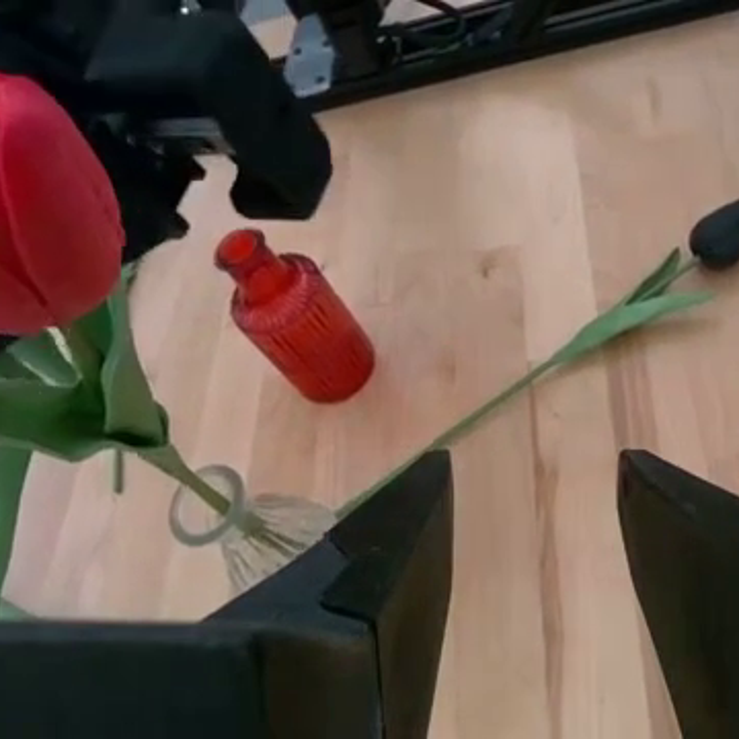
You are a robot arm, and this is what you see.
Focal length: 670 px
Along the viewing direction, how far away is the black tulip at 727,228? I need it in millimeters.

395 millimeters

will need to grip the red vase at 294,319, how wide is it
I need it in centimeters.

5.5 centimeters

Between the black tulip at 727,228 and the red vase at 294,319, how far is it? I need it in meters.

0.260 meters

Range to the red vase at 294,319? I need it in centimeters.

37.9 centimeters

